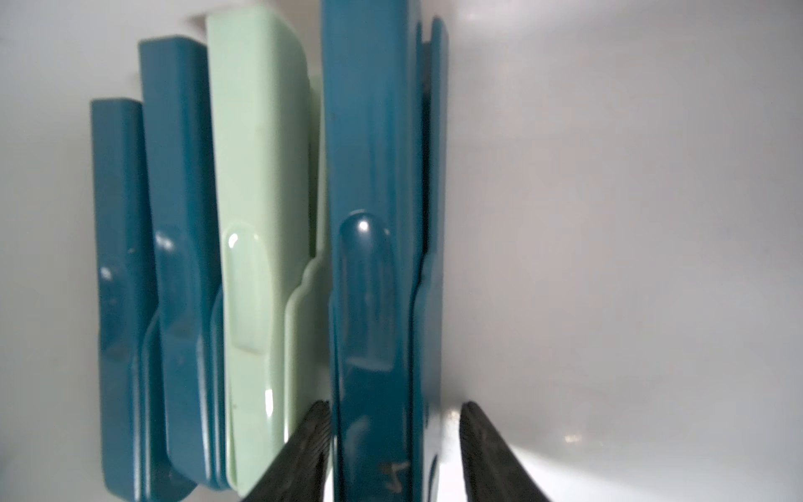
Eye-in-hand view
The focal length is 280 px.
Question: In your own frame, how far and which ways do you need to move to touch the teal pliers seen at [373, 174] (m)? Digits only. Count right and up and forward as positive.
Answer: -0.005, 0.075, -0.003

